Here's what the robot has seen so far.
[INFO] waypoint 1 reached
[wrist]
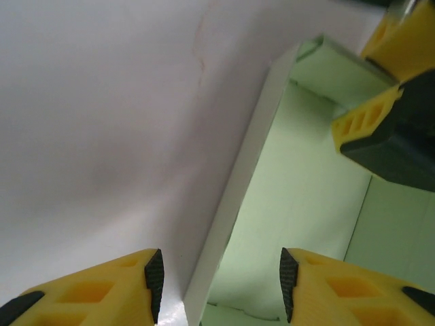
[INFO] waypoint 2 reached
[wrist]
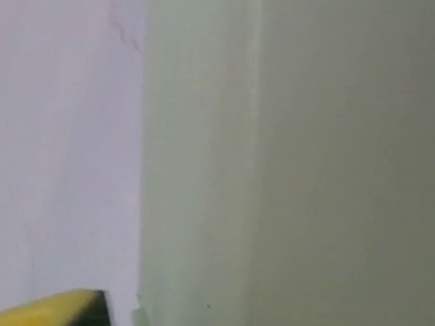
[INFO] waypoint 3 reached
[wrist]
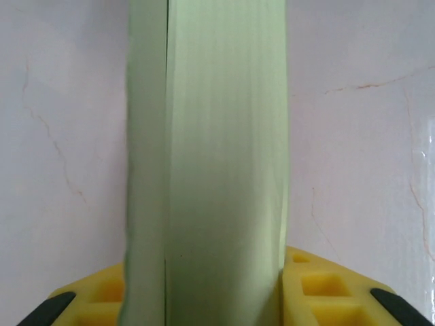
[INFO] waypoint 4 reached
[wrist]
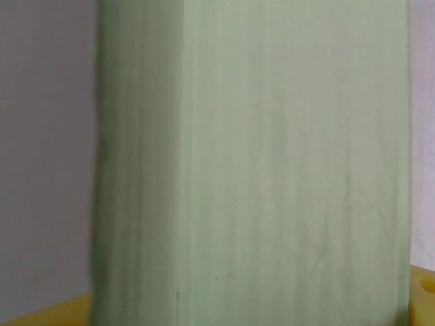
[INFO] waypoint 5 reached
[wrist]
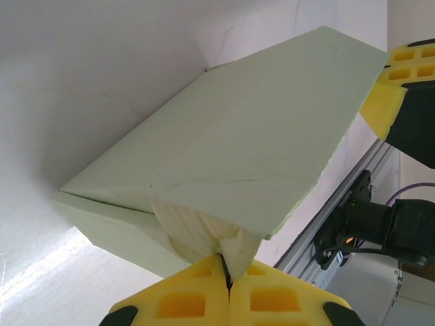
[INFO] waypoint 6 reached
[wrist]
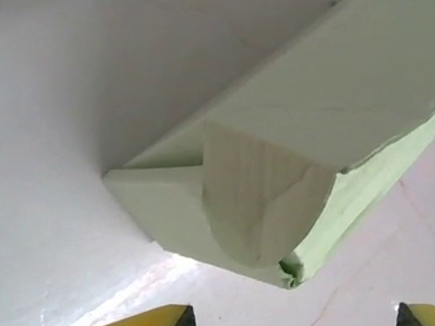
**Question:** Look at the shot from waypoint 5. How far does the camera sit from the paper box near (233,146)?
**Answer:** 10.3 centimetres

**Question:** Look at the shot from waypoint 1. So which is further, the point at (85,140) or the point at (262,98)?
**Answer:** the point at (262,98)

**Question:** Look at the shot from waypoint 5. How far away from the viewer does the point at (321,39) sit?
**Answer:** 16.2 centimetres

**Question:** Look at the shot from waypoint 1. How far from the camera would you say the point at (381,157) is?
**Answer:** 10.7 centimetres

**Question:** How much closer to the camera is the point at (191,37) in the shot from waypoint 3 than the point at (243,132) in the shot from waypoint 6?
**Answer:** 4.9 centimetres

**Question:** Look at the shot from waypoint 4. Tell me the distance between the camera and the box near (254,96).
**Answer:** 6.5 centimetres

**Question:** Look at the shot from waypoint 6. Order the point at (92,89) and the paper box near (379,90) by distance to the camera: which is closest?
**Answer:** the paper box near (379,90)

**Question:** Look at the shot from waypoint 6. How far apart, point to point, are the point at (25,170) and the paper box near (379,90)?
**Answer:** 13.2 centimetres

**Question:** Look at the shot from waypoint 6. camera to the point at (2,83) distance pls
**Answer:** 18.6 centimetres

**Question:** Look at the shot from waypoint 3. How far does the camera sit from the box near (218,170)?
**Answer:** 6.3 centimetres

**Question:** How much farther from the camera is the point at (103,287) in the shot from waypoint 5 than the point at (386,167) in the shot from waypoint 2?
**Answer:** 14.0 centimetres

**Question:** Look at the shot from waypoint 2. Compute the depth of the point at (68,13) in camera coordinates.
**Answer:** 39.7 centimetres

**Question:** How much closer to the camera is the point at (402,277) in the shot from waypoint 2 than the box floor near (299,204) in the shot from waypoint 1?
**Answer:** 10.5 centimetres

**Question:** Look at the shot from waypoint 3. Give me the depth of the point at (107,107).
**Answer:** 26.4 centimetres

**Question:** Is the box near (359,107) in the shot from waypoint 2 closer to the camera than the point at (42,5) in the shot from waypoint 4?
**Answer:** yes

